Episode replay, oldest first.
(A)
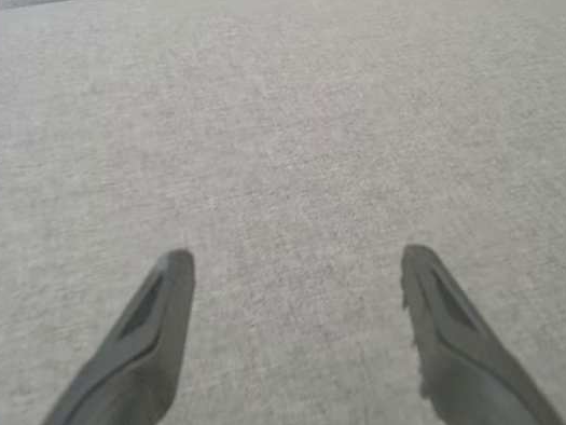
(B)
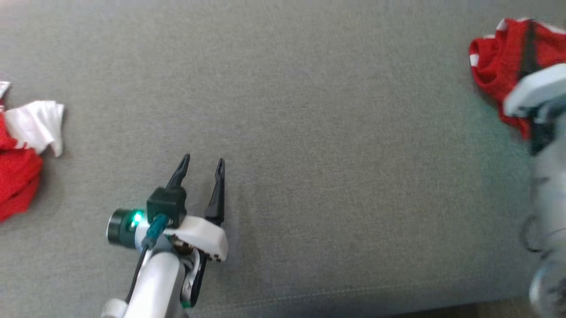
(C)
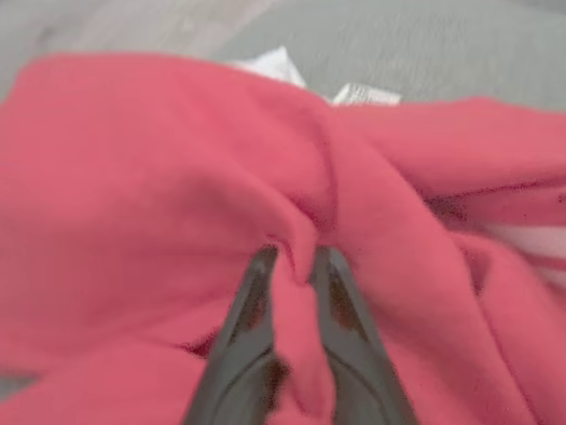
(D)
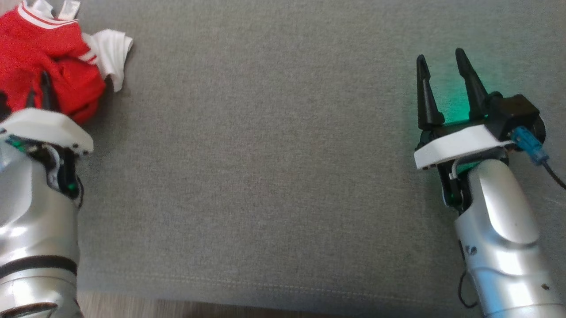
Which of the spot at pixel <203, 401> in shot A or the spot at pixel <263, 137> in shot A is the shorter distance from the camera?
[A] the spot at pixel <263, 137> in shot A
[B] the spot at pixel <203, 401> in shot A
B
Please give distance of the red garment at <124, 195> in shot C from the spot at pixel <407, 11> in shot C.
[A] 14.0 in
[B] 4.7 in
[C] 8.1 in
C
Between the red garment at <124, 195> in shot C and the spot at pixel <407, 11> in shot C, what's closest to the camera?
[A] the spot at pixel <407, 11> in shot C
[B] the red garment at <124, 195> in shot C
B
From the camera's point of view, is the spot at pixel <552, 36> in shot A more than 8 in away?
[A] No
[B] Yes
B
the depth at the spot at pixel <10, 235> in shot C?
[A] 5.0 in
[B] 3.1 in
A
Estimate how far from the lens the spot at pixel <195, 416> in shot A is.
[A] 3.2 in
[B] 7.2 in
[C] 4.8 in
C
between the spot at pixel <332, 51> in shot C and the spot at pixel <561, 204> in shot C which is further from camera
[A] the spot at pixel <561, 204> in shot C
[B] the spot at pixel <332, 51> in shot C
B
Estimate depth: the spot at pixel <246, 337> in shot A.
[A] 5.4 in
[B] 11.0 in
A
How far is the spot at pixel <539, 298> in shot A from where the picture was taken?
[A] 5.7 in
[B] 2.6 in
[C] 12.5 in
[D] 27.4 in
A
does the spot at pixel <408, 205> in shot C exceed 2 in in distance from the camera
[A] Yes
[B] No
A
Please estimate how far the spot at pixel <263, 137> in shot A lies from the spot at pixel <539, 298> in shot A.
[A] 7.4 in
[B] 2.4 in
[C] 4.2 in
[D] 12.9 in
C
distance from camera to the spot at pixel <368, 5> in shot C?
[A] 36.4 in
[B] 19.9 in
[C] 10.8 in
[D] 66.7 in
C
